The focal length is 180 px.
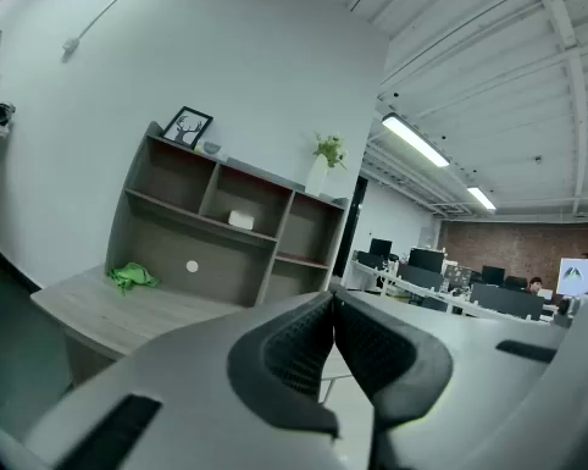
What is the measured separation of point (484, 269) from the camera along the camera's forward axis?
3003 mm

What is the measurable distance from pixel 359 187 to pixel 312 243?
9.774 ft

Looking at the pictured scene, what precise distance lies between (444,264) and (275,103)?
9.046 feet

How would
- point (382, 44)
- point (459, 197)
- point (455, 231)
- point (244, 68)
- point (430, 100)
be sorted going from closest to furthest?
point (244, 68) < point (382, 44) < point (430, 100) < point (459, 197) < point (455, 231)

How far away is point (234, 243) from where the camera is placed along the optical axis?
0.806 m

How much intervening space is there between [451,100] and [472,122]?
0.528 meters

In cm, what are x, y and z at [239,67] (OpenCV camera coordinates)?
(-31.1, -80.1, 69.1)

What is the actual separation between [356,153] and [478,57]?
1.548 metres

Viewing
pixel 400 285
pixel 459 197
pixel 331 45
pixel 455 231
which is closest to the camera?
pixel 331 45

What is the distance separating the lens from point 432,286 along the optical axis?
2040 mm

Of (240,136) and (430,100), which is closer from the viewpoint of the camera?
(240,136)

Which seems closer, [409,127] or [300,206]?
[300,206]

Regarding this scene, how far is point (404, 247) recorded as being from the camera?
4090mm

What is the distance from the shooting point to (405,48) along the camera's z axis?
903mm

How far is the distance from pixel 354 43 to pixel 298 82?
2.106 feet

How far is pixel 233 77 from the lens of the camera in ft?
2.278

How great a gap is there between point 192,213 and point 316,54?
3.572 feet

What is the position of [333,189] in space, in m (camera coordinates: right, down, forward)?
(0.200, -0.230, 0.904)

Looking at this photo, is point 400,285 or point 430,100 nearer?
point 430,100

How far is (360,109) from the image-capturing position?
0.890m

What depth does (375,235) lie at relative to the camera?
3811 millimetres

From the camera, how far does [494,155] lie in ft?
5.159

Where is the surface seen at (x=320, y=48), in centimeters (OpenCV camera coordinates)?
(10.4, -111.8, 76.7)
